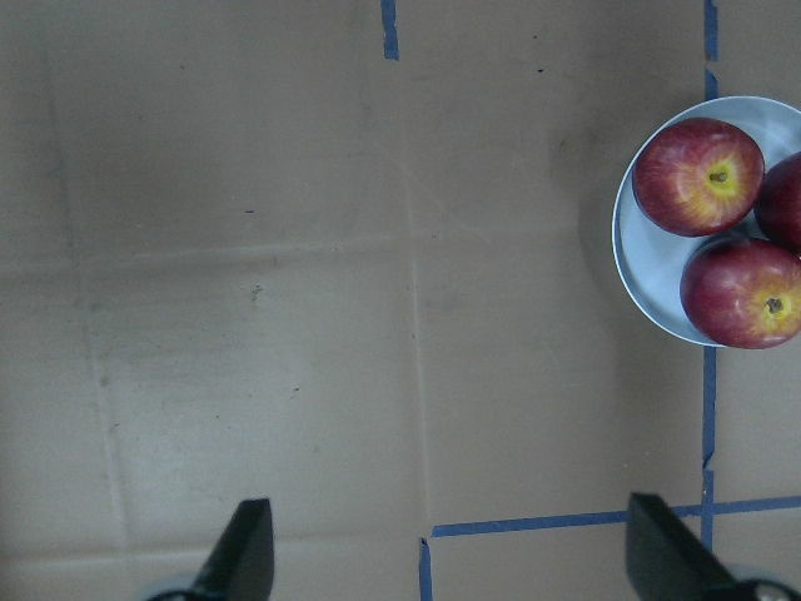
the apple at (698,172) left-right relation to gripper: right
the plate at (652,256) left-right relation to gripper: right
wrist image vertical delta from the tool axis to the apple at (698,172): up: 0.121 m
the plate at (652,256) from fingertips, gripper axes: right: 0.177 m, then up: 0.066 m, then forward: 0.288 m
